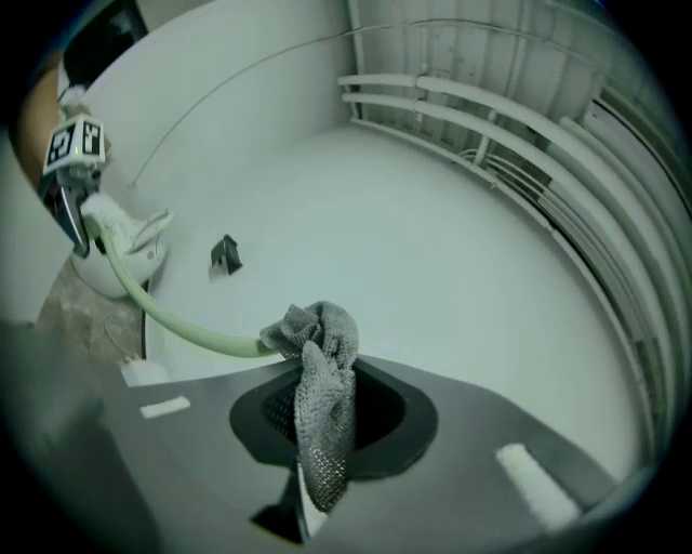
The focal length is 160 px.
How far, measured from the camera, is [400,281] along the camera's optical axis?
0.595 meters

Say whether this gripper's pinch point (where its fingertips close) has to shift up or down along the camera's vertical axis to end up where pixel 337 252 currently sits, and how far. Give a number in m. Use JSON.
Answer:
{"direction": "up", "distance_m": 0.142}

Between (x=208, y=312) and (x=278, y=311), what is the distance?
16.66 inches

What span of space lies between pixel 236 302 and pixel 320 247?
0.470 metres

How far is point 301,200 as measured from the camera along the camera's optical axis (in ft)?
2.941

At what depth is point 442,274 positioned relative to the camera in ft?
1.892

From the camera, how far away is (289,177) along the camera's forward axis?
104.4 centimetres

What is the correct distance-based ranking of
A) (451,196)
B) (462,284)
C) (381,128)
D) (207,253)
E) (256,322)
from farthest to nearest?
1. (381,128)
2. (207,253)
3. (451,196)
4. (256,322)
5. (462,284)

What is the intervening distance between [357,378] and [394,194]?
2.992ft

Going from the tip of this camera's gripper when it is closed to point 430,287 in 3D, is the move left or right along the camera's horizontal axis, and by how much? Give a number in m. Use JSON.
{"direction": "right", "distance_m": 0.334}

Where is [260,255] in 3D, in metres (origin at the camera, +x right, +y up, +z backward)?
(-0.417, 0.087, -0.762)

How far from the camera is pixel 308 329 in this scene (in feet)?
0.346

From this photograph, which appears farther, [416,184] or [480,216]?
[416,184]

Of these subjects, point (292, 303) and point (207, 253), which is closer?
point (292, 303)

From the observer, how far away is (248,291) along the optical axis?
26.91 inches

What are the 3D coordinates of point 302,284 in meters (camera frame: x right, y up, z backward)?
(-0.169, -0.044, -0.658)

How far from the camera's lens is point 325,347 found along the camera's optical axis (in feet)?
0.301

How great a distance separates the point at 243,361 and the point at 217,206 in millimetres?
1232

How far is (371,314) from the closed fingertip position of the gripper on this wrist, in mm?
476

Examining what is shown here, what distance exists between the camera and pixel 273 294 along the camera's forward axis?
65.7 centimetres

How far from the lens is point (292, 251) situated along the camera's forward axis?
740 mm

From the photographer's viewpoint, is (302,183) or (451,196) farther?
(302,183)

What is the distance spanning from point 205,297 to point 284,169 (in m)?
1.069

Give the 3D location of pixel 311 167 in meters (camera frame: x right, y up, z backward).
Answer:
(-0.230, 0.778, -1.060)

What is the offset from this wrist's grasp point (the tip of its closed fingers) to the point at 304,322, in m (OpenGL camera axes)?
(-0.020, 0.018, -0.002)

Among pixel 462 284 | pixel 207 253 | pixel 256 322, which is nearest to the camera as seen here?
pixel 462 284
